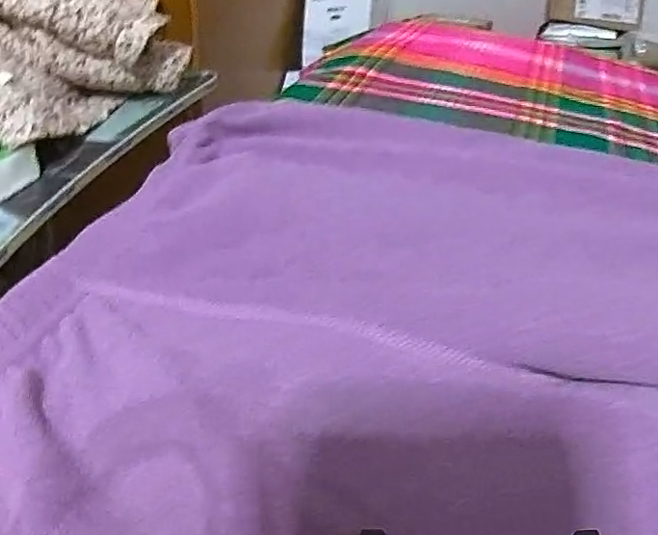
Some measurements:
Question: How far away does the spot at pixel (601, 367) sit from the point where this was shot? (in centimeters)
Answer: 19.2 cm

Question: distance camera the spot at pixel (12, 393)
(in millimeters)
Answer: 194 mm

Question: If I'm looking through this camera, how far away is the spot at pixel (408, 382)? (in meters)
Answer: 0.188 m

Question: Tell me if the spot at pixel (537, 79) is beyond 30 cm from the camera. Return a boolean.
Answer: true

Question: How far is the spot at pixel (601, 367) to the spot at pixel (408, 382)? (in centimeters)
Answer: 7.0 cm

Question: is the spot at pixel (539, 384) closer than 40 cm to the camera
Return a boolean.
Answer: true

